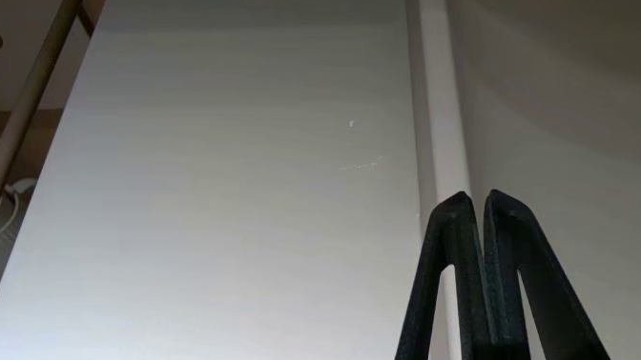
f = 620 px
Query: Between the surface at (400, 2) and the surface at (146, 202), what's closest to the camera?
Result: The nearer to the camera, of the surface at (400, 2) and the surface at (146, 202), is the surface at (146, 202).
Query: What depth would a depth sensor at the camera report for the surface at (183, 324) in inches? Round it.
Result: The estimated depth of the surface at (183, 324) from the camera is 12 inches.
Query: How much depth separates the surface at (178, 311) from the surface at (186, 62) in inches? Round it.
Result: From the viewpoint, the surface at (186, 62) is farther than the surface at (178, 311) by approximately 5 inches.
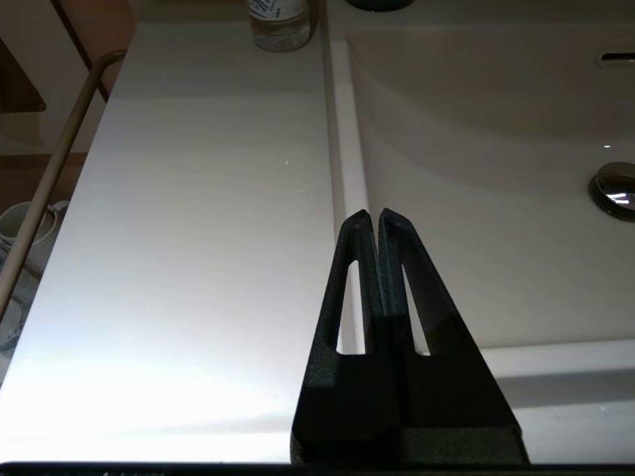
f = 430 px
Query: Between the surface at (30, 265) and the surface at (606, 188), what's closest to the camera?
Result: The nearer to the camera, of the surface at (30, 265) and the surface at (606, 188), is the surface at (30, 265).
Query: What depth would a depth sensor at the camera report for the surface at (113, 349) in inches? Round it.
Result: The estimated depth of the surface at (113, 349) from the camera is 11 inches.
Query: How much depth separates the surface at (477, 321) from the surface at (121, 47) in inches? Round it.
Result: From the viewpoint, the surface at (121, 47) is farther than the surface at (477, 321) by approximately 8 inches.
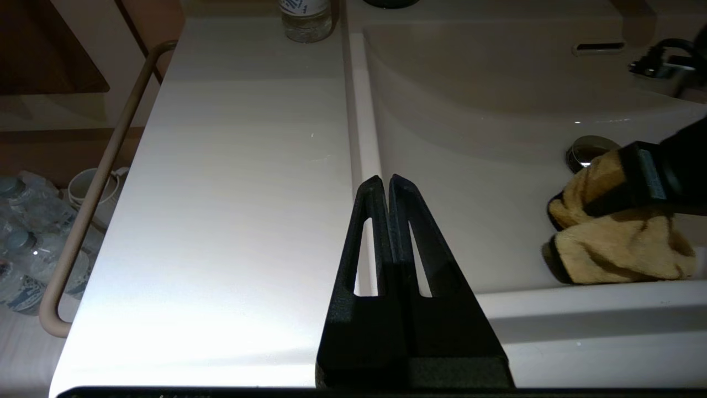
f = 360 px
Query: Between the surface at (226, 319) and the surface at (562, 78), what's closest to the camera?
Result: The nearer to the camera, of the surface at (226, 319) and the surface at (562, 78), is the surface at (226, 319).
Query: What depth would a depth sensor at the camera report for the surface at (126, 361) in inches? Round it.
Result: The estimated depth of the surface at (126, 361) from the camera is 9 inches.
Query: How much depth separates the surface at (636, 234) from the surface at (78, 107) in inches? Round it.
Result: From the viewpoint, the surface at (78, 107) is farther than the surface at (636, 234) by approximately 13 inches.
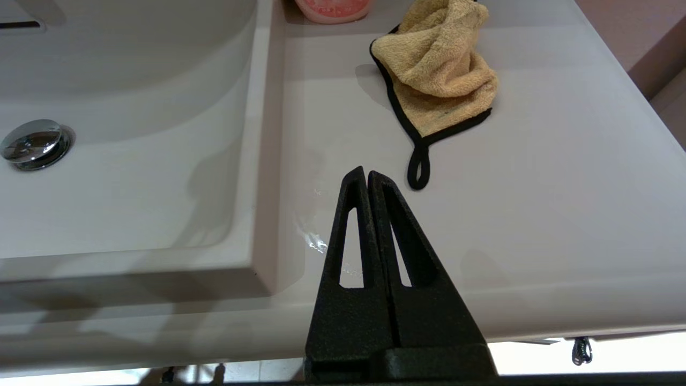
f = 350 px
Query: Between the surface at (113, 66) and the surface at (621, 299), what's closest to the camera?
Result: The nearer to the camera, of the surface at (113, 66) and the surface at (621, 299), is the surface at (621, 299).
Query: What depth would a depth sensor at the camera report for the surface at (564, 56) in inches? Round it.
Result: The estimated depth of the surface at (564, 56) from the camera is 15 inches.
Query: How much depth separates the surface at (526, 260) from the surface at (158, 142) in inches? Round it.
Result: From the viewpoint, the surface at (158, 142) is farther than the surface at (526, 260) by approximately 4 inches.
